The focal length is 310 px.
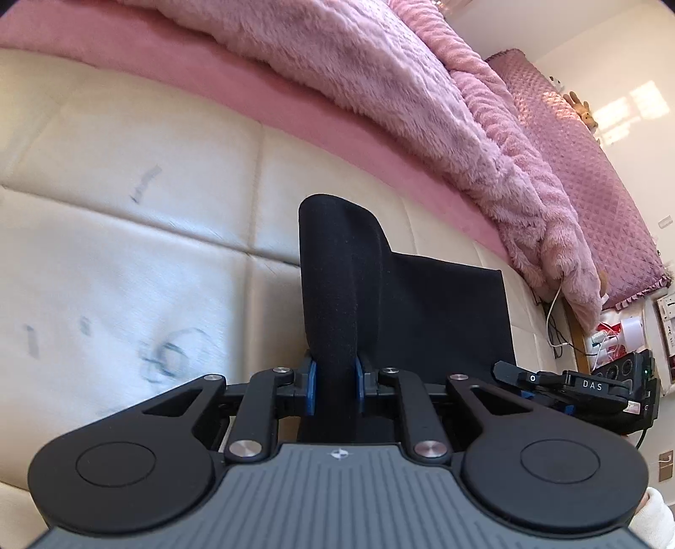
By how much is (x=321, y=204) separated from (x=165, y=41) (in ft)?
0.889

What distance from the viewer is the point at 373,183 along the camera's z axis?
0.362 metres

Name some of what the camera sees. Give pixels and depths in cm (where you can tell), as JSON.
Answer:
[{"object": "fluffy pink blanket", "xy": [380, 85], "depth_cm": 33.7}, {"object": "quilted pink bedspread", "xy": [591, 169], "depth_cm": 119.4}, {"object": "black pants", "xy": [443, 313]}, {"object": "cream leather cushion", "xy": [148, 254], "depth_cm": 16.9}]

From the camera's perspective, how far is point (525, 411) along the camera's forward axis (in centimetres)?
7.0

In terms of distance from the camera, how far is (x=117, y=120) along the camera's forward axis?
0.179m

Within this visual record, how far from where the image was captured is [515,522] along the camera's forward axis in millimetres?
36

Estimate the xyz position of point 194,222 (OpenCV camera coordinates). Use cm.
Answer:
(-9.9, -4.0, 19.8)

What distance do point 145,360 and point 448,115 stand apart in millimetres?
477

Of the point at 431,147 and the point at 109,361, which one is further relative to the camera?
the point at 431,147

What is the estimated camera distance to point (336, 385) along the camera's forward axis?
0.451 ft

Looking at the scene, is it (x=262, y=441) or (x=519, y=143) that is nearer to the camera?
(x=262, y=441)

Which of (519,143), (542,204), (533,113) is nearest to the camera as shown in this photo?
(542,204)

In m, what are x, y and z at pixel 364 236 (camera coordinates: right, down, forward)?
(0.014, -0.025, 0.176)

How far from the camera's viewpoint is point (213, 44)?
0.809ft

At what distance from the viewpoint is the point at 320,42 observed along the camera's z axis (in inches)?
10.96

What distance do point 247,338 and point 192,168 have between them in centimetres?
13.6

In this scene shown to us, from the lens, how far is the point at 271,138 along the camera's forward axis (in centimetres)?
28.0

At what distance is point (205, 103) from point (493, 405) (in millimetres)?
317
